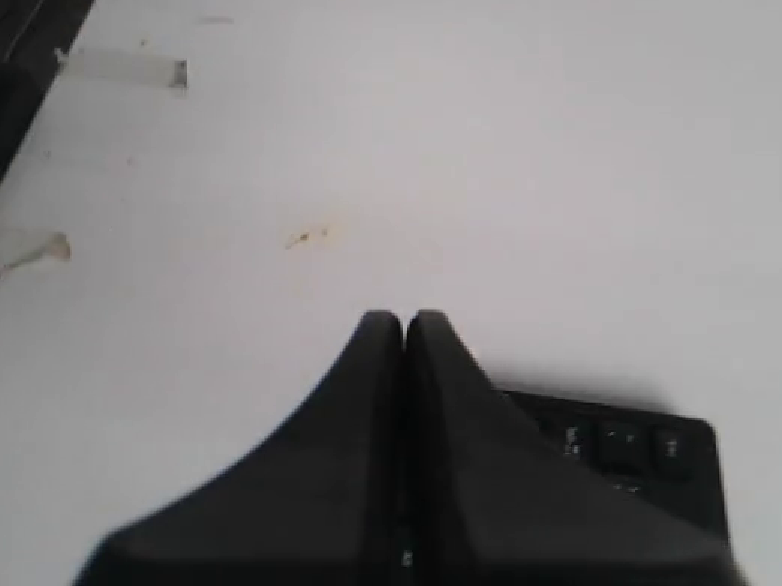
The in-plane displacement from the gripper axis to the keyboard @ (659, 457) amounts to 98 millimeters right and 114 millimeters down.
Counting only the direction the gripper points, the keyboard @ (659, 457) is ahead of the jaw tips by 124 millimeters.
